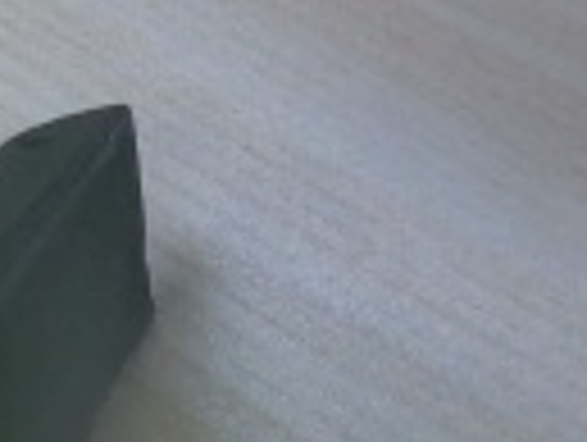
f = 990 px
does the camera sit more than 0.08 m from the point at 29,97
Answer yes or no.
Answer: yes
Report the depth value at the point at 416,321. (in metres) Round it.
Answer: 0.10 m
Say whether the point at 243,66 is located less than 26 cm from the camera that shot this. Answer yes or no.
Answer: yes
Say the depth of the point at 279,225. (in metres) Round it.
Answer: 0.11 m
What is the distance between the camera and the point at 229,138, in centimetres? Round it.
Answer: 11 cm
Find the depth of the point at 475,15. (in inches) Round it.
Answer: 5 in
